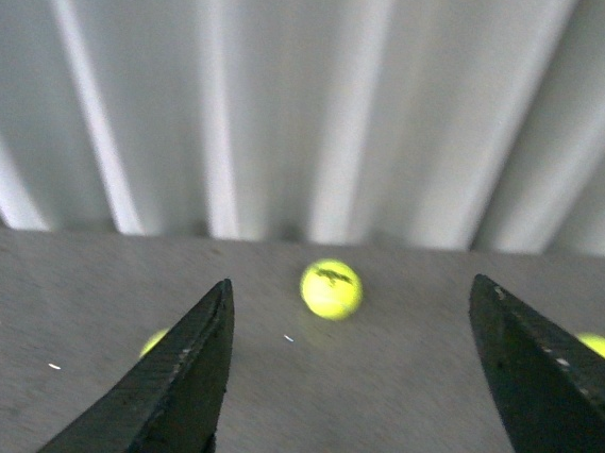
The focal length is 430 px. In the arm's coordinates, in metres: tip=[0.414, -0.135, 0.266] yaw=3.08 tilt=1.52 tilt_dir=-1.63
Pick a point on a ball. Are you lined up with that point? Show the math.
Ball: pixel (331, 287)
Spot straight below the gripper: below the picture
Offset right in the picture ≈ 0.060 m
Offset up in the picture ≈ 0.293 m
Picture right, in the arm's axes = (cos(yaw), sin(yaw)) = (cos(3.08), sin(3.08)) = (-0.998, 0.062)
Picture up, in the arm's axes = (-sin(yaw), cos(yaw)) = (-0.062, -0.998)
Move = offset right · picture right + offset up · picture up = 0.060 · (-0.998, 0.062) + 0.293 · (-0.062, -0.998) = (-0.078, -0.289) m
Goal = tip + move = (0.414, -0.135) + (-0.078, -0.289) = (0.336, -0.424) m
Length of the move = √((-0.078)² + (-0.289)²) = 0.299 m
Lined up (within 0.02 m)? 0.299 ≥ 0.02, so no
